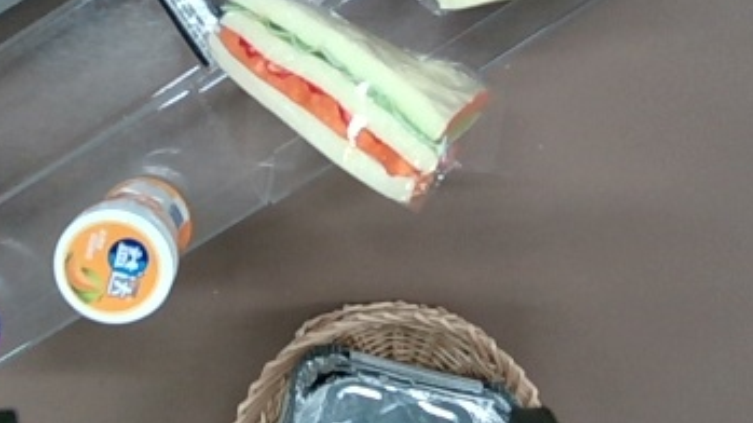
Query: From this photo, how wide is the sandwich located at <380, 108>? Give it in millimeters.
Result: Roughly 56 millimeters.
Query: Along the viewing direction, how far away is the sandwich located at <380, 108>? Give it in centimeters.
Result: Approximately 36.5 centimeters.
